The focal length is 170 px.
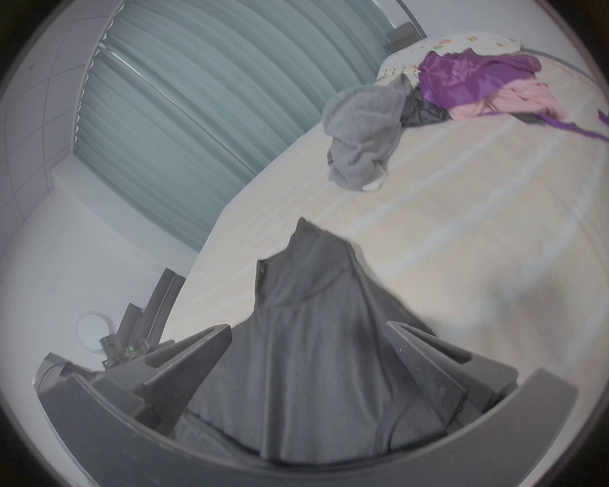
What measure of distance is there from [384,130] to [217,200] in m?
1.810

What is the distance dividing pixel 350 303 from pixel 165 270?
2.534 meters

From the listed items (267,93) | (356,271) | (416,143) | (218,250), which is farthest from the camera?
(267,93)

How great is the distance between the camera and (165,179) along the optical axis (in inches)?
56.39

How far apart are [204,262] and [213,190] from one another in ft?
3.800

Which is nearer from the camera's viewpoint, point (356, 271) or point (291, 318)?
point (356, 271)

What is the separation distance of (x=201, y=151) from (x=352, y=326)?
1774 mm

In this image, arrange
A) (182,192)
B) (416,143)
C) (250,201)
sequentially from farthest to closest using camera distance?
(182,192)
(250,201)
(416,143)

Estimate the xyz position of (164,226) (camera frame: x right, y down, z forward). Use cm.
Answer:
(-194.4, -22.9, 191.6)

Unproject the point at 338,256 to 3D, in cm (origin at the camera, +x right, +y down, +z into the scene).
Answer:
(3.8, 1.4, 18.3)

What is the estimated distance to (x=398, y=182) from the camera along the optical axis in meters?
0.210

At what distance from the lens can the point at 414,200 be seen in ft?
0.579

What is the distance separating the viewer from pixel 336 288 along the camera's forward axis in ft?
0.583

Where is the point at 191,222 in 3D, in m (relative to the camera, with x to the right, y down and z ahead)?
(-1.456, -0.266, 1.900)

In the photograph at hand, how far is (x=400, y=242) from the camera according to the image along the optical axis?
164 mm

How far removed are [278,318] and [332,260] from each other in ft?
0.326

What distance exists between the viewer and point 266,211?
50.2cm

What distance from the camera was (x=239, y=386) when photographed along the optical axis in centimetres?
18.1

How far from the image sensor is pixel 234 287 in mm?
367

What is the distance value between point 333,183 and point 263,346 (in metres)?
0.308

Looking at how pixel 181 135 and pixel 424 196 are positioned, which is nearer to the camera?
pixel 424 196

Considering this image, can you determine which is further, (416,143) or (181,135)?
(181,135)

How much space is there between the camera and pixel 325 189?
33.5 cm
